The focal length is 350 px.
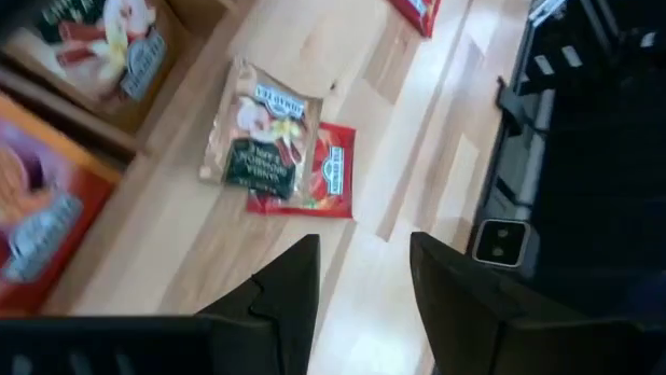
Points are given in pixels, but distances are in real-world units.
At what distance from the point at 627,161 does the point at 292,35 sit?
7.293ft

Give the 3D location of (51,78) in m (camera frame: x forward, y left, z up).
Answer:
(0.121, 0.098, 0.038)

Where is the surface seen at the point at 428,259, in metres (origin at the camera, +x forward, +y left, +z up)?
(0.089, -0.024, -0.018)

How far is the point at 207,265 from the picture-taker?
19.2cm

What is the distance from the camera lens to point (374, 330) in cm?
26.1

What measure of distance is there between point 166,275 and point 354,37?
0.21m

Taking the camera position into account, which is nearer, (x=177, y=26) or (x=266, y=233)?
(x=177, y=26)

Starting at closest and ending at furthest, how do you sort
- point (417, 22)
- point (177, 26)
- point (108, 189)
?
point (108, 189), point (177, 26), point (417, 22)

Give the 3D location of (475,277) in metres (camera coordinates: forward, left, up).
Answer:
(0.074, -0.030, -0.019)

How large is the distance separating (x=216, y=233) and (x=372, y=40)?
189 mm

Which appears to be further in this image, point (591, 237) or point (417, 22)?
point (591, 237)

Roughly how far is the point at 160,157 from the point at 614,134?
8.140ft

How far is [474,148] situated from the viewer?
1.156 ft

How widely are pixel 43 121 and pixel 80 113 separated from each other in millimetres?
12

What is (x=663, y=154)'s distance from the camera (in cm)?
170.0

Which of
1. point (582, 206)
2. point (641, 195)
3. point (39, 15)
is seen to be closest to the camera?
point (39, 15)

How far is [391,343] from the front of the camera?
0.27 meters

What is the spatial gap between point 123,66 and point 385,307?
9.00 inches

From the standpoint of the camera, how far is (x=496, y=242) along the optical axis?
1.028 ft

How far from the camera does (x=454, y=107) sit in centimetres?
33.5

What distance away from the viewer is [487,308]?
62mm

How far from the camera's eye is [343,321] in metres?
0.24

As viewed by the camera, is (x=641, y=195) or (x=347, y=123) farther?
(x=641, y=195)
